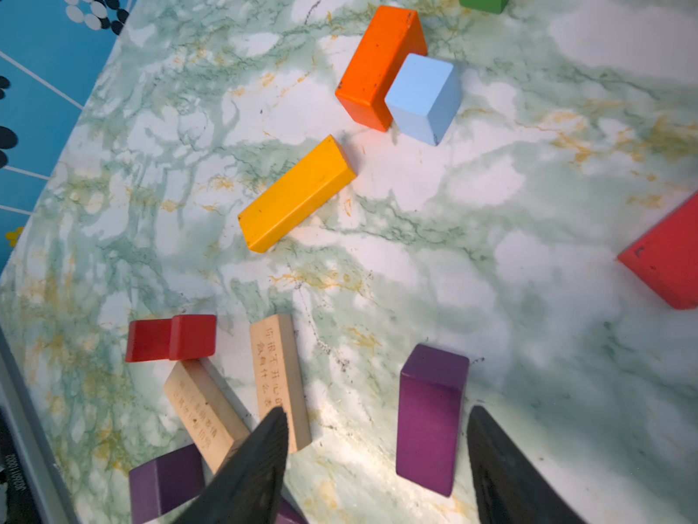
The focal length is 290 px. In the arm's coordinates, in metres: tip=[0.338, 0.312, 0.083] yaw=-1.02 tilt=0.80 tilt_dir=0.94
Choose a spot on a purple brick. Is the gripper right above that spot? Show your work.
Purple brick: pixel (432, 379)
Going straight down, the gripper lands at: (410, 395)
Error right in the image ≈ 0.011 m
Error up in the image ≈ 0.008 m
Image right, in the arm's axes = (cos(yaw), sin(yaw)) = (cos(-1.02), sin(-1.02)) = (0.523, -0.852)
Image up, in the arm's axes = (-sin(yaw), cos(yaw)) = (0.852, 0.523)
Move = error right × image right + error up × image up = 0.011 × (0.523, -0.852) + 0.008 × (0.852, 0.523) = (0.013, -0.005) m
Goal = tip + move = (0.338, 0.312) + (0.013, -0.005) = (0.351, 0.307) m
Distance to move = √(0.013² + (-0.005)²) = 0.014 m
Lined up (within 0.02 m)? 0.014 < 0.02, so yes
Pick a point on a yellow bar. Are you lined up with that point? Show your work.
Yellow bar: pixel (322, 173)
Going straight down, the gripper lands at: (410, 395)
Error right in the image ≈ -0.054 m
Error up in the image ≈ 0.122 m
Image right, in the arm's axes = (cos(yaw), sin(yaw)) = (cos(-1.02), sin(-1.02)) = (0.523, -0.852)
Image up, in the arm's axes = (-sin(yaw), cos(yaw)) = (0.852, 0.523)
Move = error right × image right + error up × image up = -0.054 × (0.523, -0.852) + 0.122 × (0.852, 0.523) = (0.076, 0.110) m
Goal = tip + move = (0.338, 0.312) + (0.076, 0.110) = (0.414, 0.422) m
Distance to move = √(0.076² + 0.110²) = 0.134 m
Lined up (within 0.02 m)? 0.134 ≥ 0.02, so no
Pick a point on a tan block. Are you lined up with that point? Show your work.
Tan block: pixel (275, 363)
Going straight down, the gripper lands at: (410, 395)
Error right in the image ≈ -0.086 m
Error up in the image ≈ 0.012 m
Image right, in the arm's axes = (cos(yaw), sin(yaw)) = (cos(-1.02), sin(-1.02)) = (0.523, -0.852)
Image up, in the arm's axes = (-sin(yaw), cos(yaw)) = (0.852, 0.523)
Move = error right × image right + error up × image up = -0.086 × (0.523, -0.852) + 0.012 × (0.852, 0.523) = (-0.035, 0.080) m
Goal = tip + move = (0.338, 0.312) + (-0.035, 0.080) = (0.303, 0.392) m
Distance to move = √((-0.035)² + 0.080²) = 0.087 m
Lined up (within 0.02 m)? 0.087 ≥ 0.02, so no
